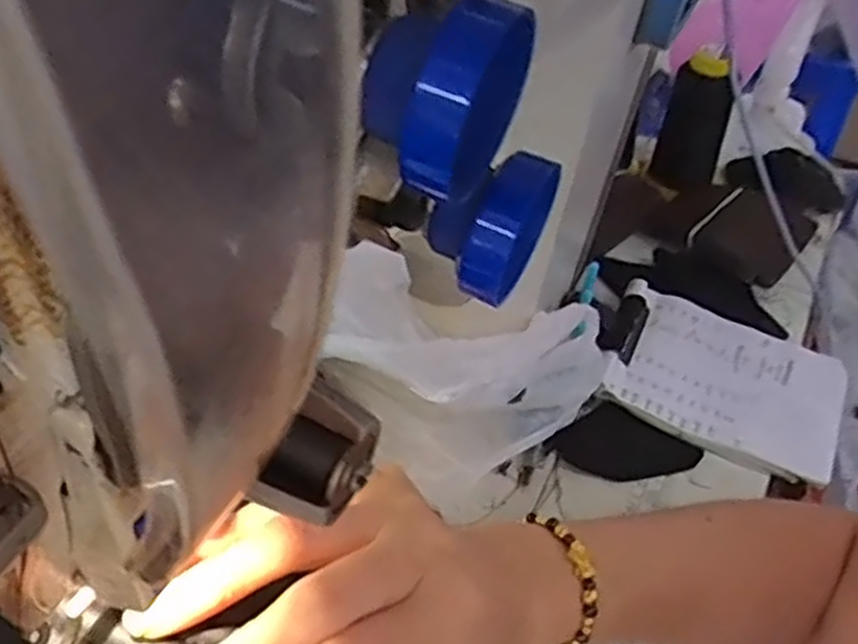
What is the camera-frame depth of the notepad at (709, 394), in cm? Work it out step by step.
Edges: (610, 364), (835, 454)
True size across the view ≈ 15.5 cm
Size in the image = √((835 − 610)² + (454 − 364)²) = 242 px
Focal length ≈ 810 px
Distance = focal length × true size / size in the image = 810 × 15.5 / 242 = 51.9 cm
